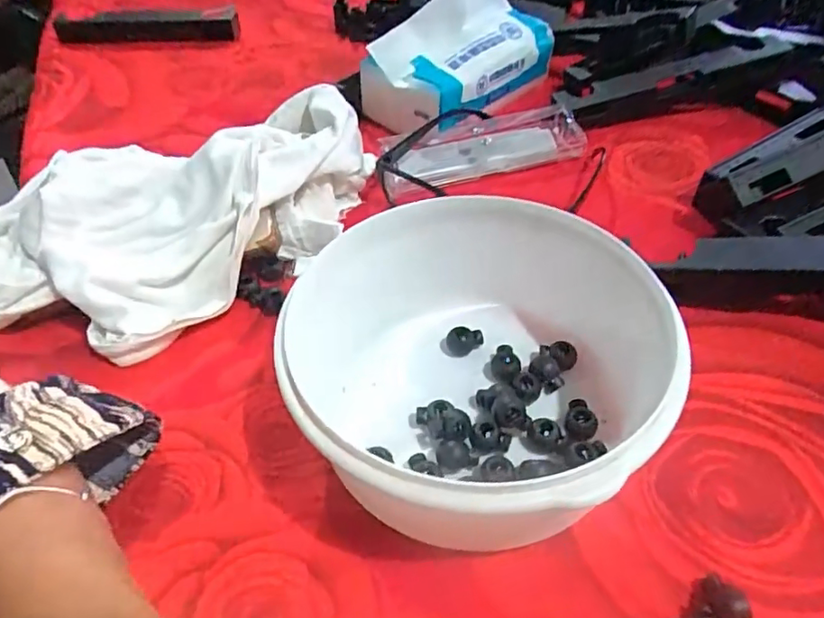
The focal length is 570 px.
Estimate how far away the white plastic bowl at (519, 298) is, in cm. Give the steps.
Opposite edges: (273, 368), (691, 368)
True span ~ 19.4 cm
Span in pixels = 691 - 273 = 418 px
Distance = focal length * true span / span in pixels = 570 * 19.4 / 418 = 26.5 cm
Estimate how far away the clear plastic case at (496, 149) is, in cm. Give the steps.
Opposite edges: (380, 179), (579, 125)
True span ~ 16.1 cm
Span in pixels = sqrt((579 - 380)**2 + (179 - 125)**2) = 206 px
Distance = focal length * true span / span in pixels = 570 * 16.1 / 206 = 44.5 cm
